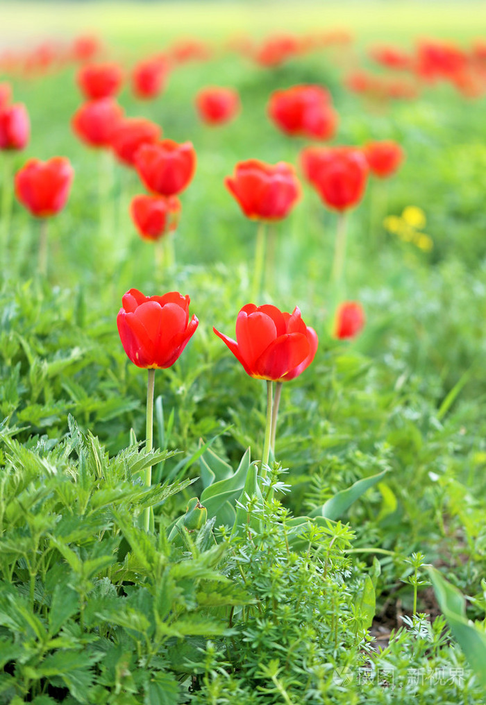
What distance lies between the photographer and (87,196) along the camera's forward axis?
5.18 metres

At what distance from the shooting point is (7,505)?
138cm

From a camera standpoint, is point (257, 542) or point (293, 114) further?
point (293, 114)

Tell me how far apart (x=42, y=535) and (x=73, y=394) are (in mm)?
626

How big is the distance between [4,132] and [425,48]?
595 cm

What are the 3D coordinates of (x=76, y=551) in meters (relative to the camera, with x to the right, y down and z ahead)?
(-0.32, 0.38, 1.42)

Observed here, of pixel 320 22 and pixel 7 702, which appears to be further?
pixel 320 22

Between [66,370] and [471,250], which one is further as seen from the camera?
[471,250]

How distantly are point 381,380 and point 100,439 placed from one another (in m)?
1.66

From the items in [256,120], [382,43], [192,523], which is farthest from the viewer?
[382,43]

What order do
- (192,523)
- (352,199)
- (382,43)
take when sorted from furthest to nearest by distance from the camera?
(382,43), (352,199), (192,523)

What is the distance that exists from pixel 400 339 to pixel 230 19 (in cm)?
2476

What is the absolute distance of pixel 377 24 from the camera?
1920 cm

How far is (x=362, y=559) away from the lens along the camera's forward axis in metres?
2.10

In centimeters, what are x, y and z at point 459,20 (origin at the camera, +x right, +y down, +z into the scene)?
(554, -848, 1883)

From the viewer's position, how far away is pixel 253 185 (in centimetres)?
244

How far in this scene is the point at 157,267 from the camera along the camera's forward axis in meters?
2.82

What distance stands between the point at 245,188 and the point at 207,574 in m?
1.47

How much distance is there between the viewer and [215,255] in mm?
4582

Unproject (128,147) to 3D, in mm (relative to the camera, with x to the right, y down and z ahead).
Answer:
(-497, -893, 3209)

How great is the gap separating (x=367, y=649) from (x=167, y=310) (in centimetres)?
78

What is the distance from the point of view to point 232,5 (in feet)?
103

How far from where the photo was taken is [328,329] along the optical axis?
2754 millimetres
